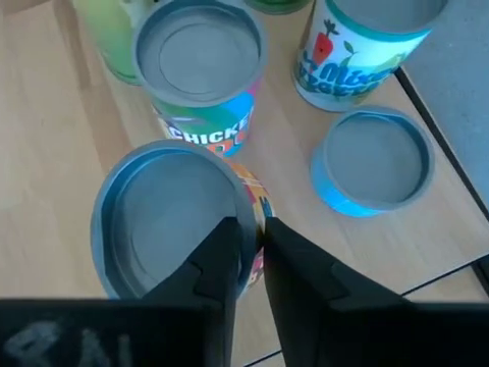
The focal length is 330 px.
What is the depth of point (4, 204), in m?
0.27
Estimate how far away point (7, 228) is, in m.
0.27
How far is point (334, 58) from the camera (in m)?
0.18
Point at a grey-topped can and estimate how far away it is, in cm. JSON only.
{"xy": [372, 166], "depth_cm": 18.9}
